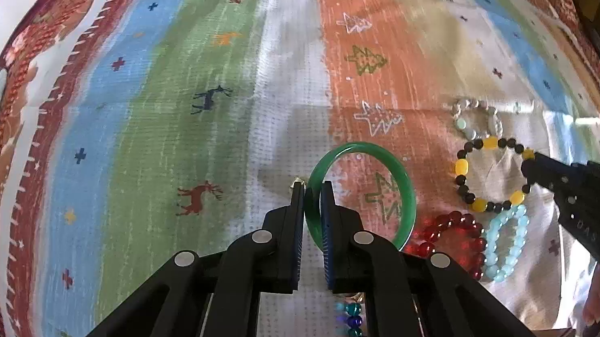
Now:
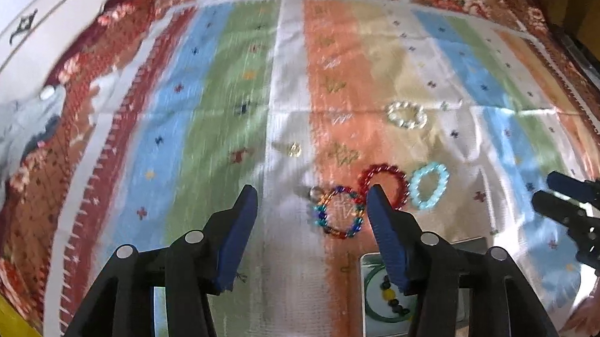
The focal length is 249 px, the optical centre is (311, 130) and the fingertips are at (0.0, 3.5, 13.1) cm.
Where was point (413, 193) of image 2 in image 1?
[490, 258]
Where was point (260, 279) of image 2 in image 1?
out of view
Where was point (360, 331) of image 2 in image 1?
out of view
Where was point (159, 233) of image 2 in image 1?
[91, 316]
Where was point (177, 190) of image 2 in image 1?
[105, 250]
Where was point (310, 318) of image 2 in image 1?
out of view
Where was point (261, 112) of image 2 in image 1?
[240, 108]
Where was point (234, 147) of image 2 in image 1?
[188, 180]
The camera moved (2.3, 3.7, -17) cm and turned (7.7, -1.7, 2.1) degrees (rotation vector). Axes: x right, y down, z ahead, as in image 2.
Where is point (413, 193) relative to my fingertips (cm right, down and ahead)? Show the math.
Same point in image 1: (490, 258)
Lens distortion: too large to triangulate
Depth by eye: about 29.6 cm
Right of the camera: about 13.1 cm
Down from the camera: about 8.2 cm
From the fingertips = (right, down, depth) - fingertips = (13.1, 8.2, 29.6) - (0.0, 3.5, 13.1) = (13.1, 4.7, 16.5) cm
Between the fingers? no
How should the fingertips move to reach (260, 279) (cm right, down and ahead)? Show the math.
Same point in image 1: out of view, so can't triangulate
Depth by eye: about 22.3 cm
Right of the camera: about -5.3 cm
Down from the camera: about 15.6 cm
From the fingertips = (right, down, depth) - fingertips = (-5.3, 15.6, 22.3) - (0.0, 3.5, 13.1) = (-5.3, 12.1, 9.2) cm
Between the fingers? no
